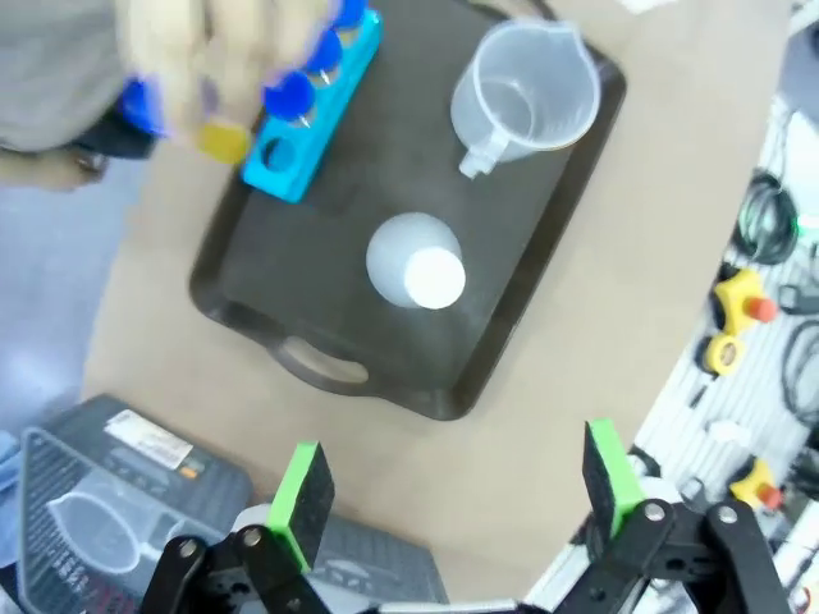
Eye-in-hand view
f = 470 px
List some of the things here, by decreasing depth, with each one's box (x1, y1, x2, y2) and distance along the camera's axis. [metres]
black cable coil: [781, 320, 819, 427]; 0.659 m
yellow tape roll: [704, 334, 745, 376]; 0.600 m
black cable coil: [733, 170, 799, 266]; 0.594 m
black plastic tray: [191, 0, 626, 420]; 0.415 m
clear plastic measuring cup: [450, 19, 601, 178]; 0.390 m
clear plastic measuring cup: [47, 471, 182, 574]; 0.381 m
blue tube rack: [243, 9, 383, 203]; 0.347 m
gray plastic crate: [18, 397, 252, 614]; 0.338 m
white plastic bottle: [366, 212, 466, 310]; 0.287 m
tube with blue cap: [303, 29, 343, 87]; 0.280 m
tube with blue cap: [264, 72, 316, 128]; 0.278 m

